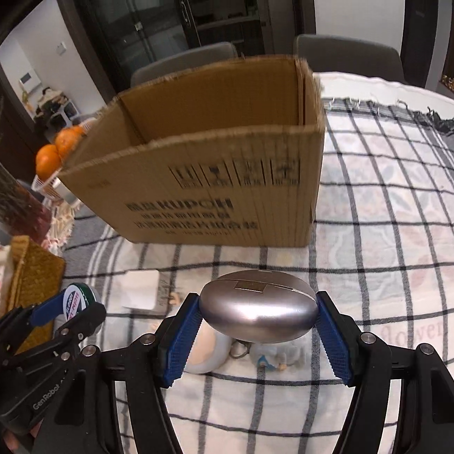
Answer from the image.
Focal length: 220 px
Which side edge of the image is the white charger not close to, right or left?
right

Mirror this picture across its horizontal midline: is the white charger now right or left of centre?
left

